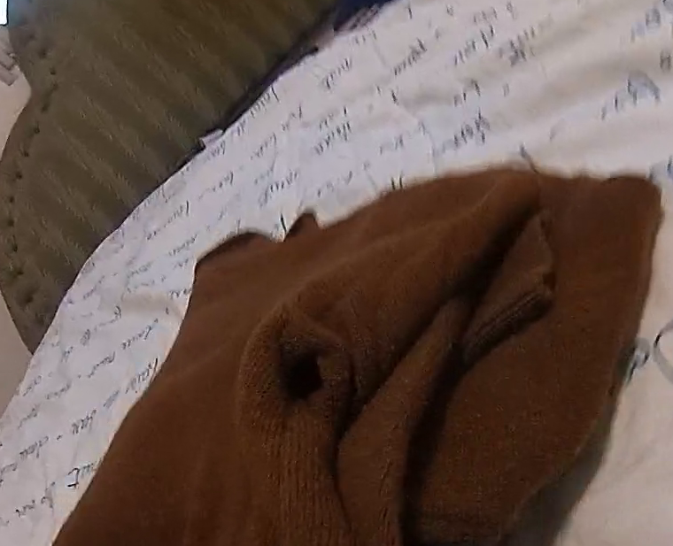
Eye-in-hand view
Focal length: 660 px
The surface at x=430, y=457 sits 140 millimeters from the camera.
In this photo, of the surface at x=27, y=511 and the surface at x=639, y=57, the more distant one is the surface at x=27, y=511.
The camera sees the surface at x=164, y=83 at a depth of 1226 millimeters.
Out of the surface at x=572, y=141 and the surface at x=379, y=331, closest to the camera is the surface at x=379, y=331.
From the viewpoint of this photo, the surface at x=544, y=411 is 143 millimeters away.
The distance separating the surface at x=27, y=511 and the surface at x=544, y=411 is roughly 444 millimeters.
